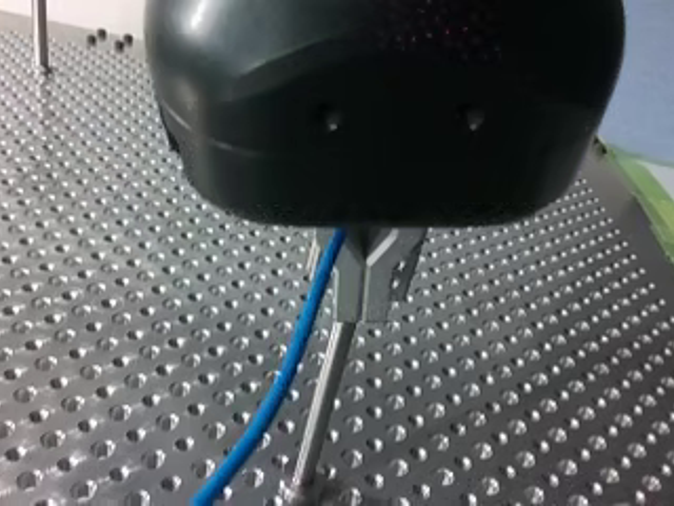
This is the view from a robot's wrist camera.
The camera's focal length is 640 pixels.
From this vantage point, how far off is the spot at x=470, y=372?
~33.8 centimeters
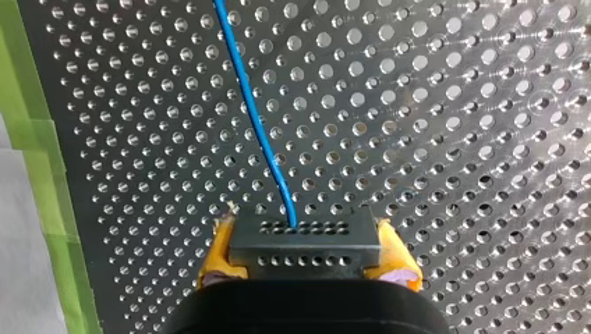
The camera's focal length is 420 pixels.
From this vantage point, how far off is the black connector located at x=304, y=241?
~11.3 centimeters
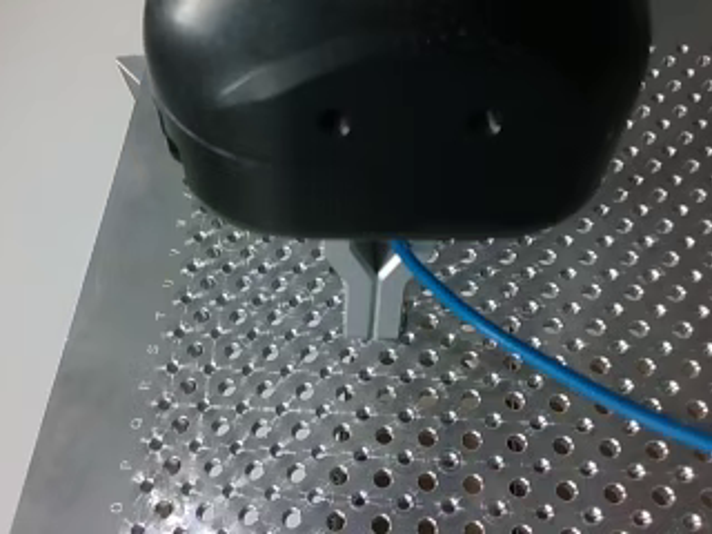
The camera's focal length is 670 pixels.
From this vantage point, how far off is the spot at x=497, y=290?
~35.1 centimeters
